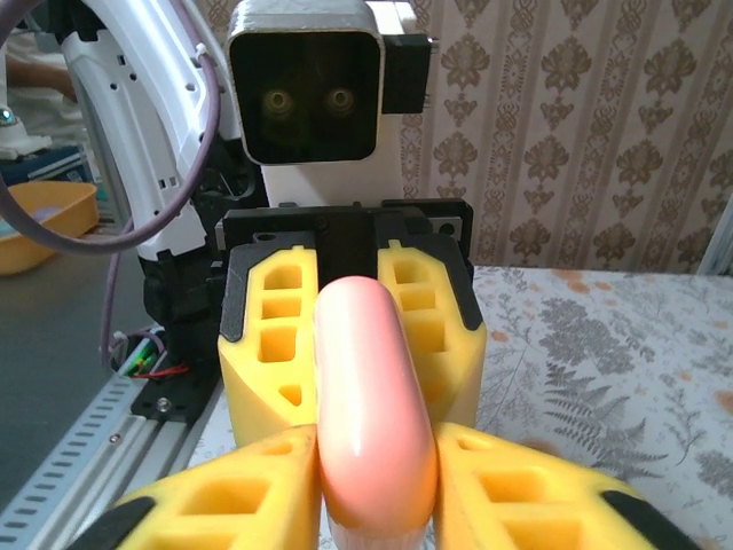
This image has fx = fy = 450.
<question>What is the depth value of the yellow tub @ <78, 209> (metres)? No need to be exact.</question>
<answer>0.75</answer>
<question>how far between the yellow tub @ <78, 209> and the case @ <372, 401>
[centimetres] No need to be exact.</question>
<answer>84</answer>
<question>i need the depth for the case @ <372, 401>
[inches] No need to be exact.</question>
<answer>3</answer>
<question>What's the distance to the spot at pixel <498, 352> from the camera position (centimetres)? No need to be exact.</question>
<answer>54</answer>
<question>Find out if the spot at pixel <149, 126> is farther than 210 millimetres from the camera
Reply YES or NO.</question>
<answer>YES</answer>
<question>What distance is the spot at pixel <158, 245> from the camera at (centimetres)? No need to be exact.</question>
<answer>42</answer>
